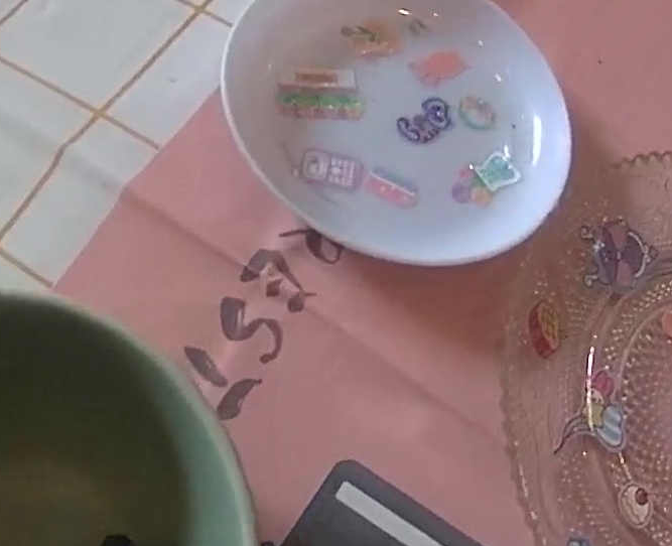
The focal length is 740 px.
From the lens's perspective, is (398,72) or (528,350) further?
(398,72)

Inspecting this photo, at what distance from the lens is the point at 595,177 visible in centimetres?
21.2

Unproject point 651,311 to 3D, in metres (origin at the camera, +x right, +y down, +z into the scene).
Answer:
(0.091, 0.008, 0.204)

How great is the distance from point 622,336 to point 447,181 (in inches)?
2.51

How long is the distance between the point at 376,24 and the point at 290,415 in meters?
0.117

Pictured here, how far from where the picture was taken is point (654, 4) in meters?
0.253

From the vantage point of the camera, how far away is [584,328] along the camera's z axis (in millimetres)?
196

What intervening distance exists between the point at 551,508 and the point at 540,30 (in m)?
0.149

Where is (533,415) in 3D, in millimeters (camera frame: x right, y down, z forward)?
(51, 35, 187)

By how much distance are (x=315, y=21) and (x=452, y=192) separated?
62mm

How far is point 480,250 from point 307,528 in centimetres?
8.1

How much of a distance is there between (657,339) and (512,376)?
0.159 ft

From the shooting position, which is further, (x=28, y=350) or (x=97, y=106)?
(x=97, y=106)

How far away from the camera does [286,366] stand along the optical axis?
0.599 ft

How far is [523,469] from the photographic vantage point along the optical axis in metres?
0.183

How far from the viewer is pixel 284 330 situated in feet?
0.608

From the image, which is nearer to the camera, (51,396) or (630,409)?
(51,396)

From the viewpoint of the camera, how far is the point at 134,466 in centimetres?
12.8

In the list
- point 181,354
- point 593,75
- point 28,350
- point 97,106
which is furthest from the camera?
point 593,75

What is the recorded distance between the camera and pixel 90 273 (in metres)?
0.183

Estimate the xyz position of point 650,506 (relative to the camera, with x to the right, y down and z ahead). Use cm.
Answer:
(8.7, 5.8, 18.4)

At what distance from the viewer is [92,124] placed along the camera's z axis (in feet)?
0.650

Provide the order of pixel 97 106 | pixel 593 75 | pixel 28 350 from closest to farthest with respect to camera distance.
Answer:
pixel 28 350 → pixel 97 106 → pixel 593 75
